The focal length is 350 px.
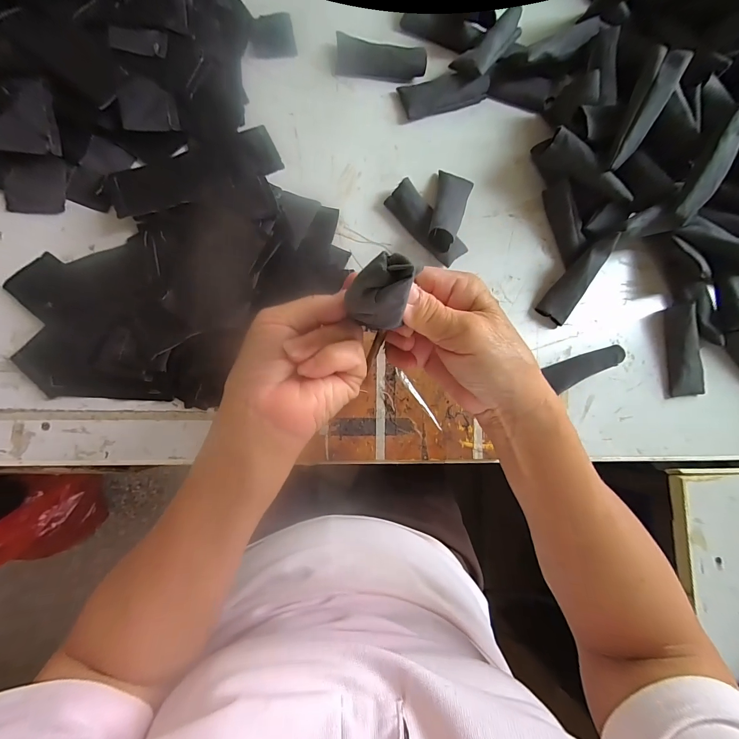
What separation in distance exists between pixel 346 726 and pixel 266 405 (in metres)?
0.159

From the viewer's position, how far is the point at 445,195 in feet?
1.272

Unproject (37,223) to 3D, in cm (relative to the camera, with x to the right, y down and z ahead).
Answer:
(-34.6, -15.2, 36.4)

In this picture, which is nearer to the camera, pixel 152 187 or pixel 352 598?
pixel 352 598

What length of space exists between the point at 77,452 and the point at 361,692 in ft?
1.090

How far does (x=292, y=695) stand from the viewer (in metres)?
0.170

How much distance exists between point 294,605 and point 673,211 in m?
0.532

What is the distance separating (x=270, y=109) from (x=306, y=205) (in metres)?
0.129

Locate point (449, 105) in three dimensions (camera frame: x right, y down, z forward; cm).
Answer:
(9.8, -32.2, 42.7)

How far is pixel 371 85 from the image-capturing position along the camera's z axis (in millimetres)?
426

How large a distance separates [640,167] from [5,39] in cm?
65.0

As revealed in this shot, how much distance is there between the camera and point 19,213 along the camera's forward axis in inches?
14.25

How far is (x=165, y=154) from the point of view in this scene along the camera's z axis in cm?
38.5

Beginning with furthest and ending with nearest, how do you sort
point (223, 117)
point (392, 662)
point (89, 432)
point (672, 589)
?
1. point (223, 117)
2. point (89, 432)
3. point (672, 589)
4. point (392, 662)

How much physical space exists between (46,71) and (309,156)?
0.257 meters

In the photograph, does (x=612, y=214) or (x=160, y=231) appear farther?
(x=612, y=214)

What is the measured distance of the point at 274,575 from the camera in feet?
0.972

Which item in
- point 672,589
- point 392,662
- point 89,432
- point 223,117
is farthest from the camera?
point 223,117

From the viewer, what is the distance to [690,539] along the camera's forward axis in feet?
1.285

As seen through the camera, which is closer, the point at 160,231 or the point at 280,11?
the point at 160,231

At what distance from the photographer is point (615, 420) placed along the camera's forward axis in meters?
0.405

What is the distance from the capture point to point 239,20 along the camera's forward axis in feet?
1.355

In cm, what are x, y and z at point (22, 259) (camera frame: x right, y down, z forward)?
(-35.4, -11.2, 35.6)
